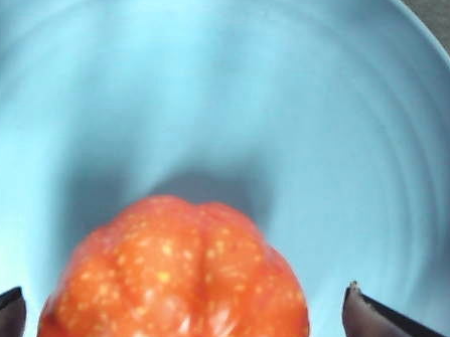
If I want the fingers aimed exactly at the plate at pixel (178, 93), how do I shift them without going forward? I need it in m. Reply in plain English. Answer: About 0.002 m left and 0.054 m up.
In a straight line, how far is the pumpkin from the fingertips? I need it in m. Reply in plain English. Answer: I estimate 0.024 m.
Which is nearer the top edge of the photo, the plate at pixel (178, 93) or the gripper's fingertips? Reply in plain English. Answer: The plate at pixel (178, 93) is nearer the top of the photo than the gripper's fingertips.
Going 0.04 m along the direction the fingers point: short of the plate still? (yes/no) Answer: Yes
